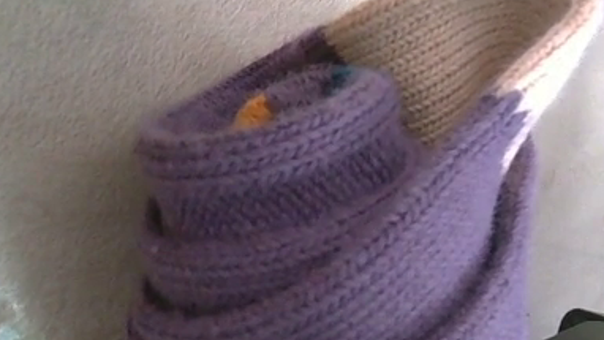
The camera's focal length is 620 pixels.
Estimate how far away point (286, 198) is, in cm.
6.7
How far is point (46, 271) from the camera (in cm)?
9.0
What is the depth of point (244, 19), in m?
0.102
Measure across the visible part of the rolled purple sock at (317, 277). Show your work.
Physical span ≈ 5.2 cm
Edges: (143, 240), (525, 321)
Span in the image = √((525 − 143)² + (321 − 240)²) = 390 px
